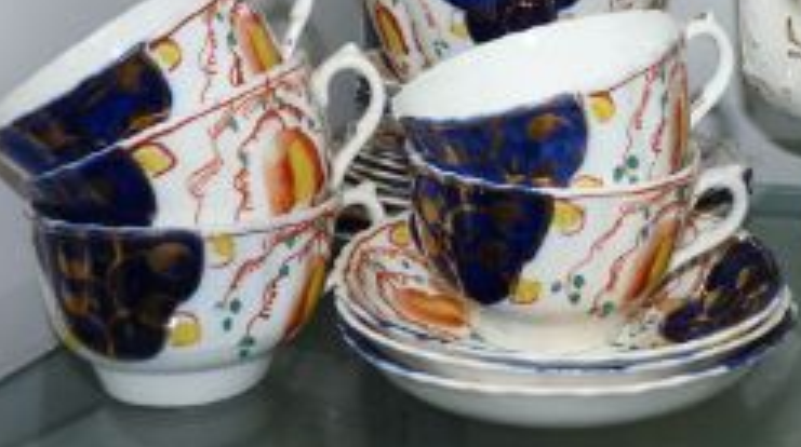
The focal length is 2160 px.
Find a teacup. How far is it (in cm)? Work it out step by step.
Pixel: (222, 157)
Endpoints: (37, 215), (384, 102)
Size in pixels = √((384 − 37)² + (215 − 102)²) = 365 px
Physical size ≈ 11.6 cm
Distance from the camera = focal length × physical size / size in pixels = 2160 × 11.6 / 365 = 68.6 cm
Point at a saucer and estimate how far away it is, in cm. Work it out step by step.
Pixel: (643, 338)
Endpoints: (338, 299), (770, 306)
Size in pixels = √((770 − 338)² + (306 − 299)²) = 432 px
Physical size ≈ 14.7 cm
Distance from the camera = focal length × physical size / size in pixels = 2160 × 14.7 / 432 = 73.5 cm
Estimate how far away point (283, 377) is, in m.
0.742
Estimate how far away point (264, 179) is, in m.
0.691
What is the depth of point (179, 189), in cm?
67.8
